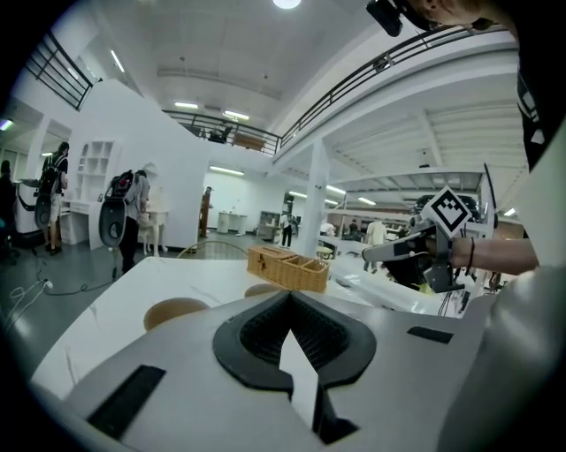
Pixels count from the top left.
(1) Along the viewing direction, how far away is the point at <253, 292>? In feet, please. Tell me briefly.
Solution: Somewhere near 1.0 feet.
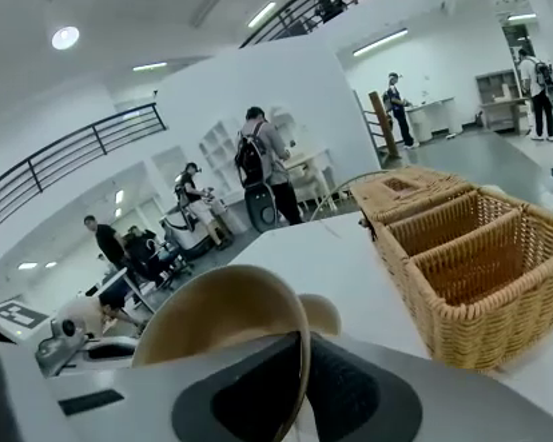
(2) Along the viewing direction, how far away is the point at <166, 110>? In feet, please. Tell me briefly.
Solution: Somewhere near 13.2 feet.
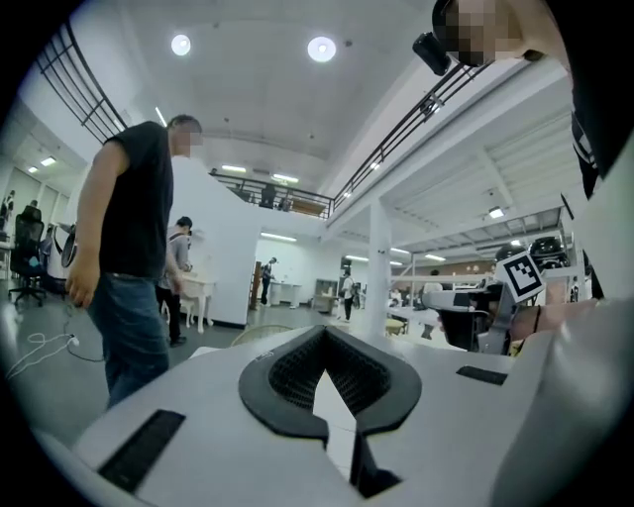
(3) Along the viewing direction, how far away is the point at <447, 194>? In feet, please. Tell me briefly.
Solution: Somewhere near 6.8 feet.
